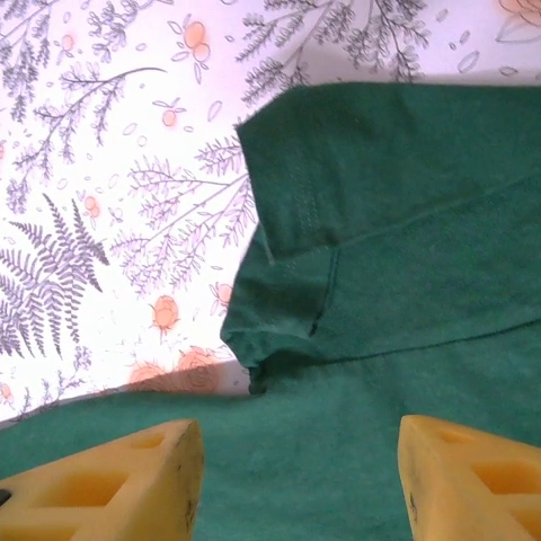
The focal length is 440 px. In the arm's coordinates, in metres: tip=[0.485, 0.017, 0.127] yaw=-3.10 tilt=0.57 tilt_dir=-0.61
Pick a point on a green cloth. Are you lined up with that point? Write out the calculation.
Green cloth: pixel (448, 262)
Spot straight below the gripper: (411, 328)
Error right in the picture: about 0.014 m
Error up in the picture: about 0.029 m
Picture right, in the arm's axes = (cos(yaw), sin(yaw)) = (cos(-3.10), sin(-3.10)) = (-0.999, -0.042)
Picture up, in the arm's axes = (-sin(yaw), cos(yaw)) = (0.042, -0.999)
Move = error right * picture right + error up * picture up = 0.014 * (-0.999, -0.042) + 0.029 * (0.042, -0.999) = (-0.013, -0.030) m
Goal = tip + move = (0.485, 0.017) + (-0.013, -0.030) = (0.472, -0.013) m
Length of the move = sqrt((-0.013)^2 + (-0.030)^2) = 0.033 m
Lined up (within 0.02 m)? 0.033 >= 0.02, so no
